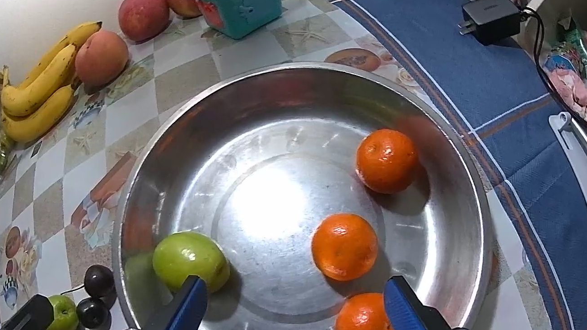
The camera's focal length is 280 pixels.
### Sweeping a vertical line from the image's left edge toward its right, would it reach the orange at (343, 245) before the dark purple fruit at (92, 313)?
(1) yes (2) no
2

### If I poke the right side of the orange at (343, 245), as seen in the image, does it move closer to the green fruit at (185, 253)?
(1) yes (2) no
1

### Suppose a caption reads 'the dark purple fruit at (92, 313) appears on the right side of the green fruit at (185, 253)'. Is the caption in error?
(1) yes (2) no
1

